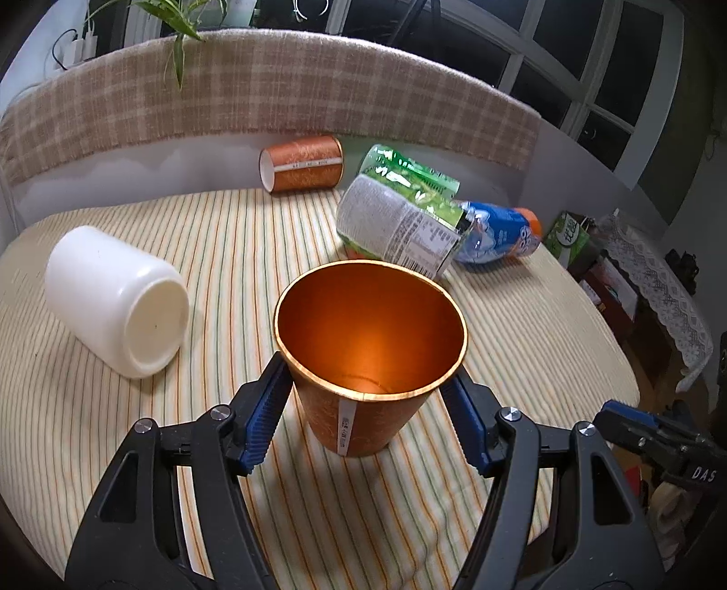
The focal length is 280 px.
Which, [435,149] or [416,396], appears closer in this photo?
[416,396]

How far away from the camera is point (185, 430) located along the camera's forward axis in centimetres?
6.9

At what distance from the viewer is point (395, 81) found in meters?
0.287

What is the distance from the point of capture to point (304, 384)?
3.41 inches

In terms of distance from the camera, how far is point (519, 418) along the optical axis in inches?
2.77

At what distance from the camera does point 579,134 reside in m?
1.295

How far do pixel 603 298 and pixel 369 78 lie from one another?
700mm

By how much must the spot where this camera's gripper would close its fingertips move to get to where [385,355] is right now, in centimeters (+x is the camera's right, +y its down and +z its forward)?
(1.2, 0.2, 1.7)

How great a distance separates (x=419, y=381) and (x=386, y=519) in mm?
84

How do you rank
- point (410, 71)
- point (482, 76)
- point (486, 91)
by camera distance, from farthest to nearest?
point (482, 76)
point (486, 91)
point (410, 71)

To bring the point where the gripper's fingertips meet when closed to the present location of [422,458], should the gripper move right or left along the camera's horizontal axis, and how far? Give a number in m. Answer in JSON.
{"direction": "right", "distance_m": 0.036}

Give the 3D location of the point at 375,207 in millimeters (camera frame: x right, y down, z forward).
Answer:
(8, -61, 206)

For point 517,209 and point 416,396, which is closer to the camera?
point 416,396

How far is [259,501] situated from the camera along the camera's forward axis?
0.107 m

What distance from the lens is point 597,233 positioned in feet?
2.214

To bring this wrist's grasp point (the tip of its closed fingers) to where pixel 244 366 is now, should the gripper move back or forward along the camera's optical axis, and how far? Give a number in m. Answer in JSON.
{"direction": "forward", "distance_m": 0.030}

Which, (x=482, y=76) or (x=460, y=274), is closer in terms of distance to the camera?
(x=460, y=274)

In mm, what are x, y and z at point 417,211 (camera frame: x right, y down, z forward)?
(39, -56, 198)

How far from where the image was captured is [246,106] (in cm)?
25.9

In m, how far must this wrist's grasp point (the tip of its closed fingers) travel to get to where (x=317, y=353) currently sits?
0.024

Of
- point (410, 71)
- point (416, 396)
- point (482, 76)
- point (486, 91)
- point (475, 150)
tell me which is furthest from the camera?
point (482, 76)

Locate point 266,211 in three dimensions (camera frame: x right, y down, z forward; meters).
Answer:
(-0.103, -0.082, 0.278)

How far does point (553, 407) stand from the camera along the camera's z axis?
0.616 feet

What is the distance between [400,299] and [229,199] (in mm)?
248

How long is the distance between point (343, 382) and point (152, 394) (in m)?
0.122

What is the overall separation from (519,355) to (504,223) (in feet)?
0.442

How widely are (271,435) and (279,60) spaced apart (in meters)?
0.346
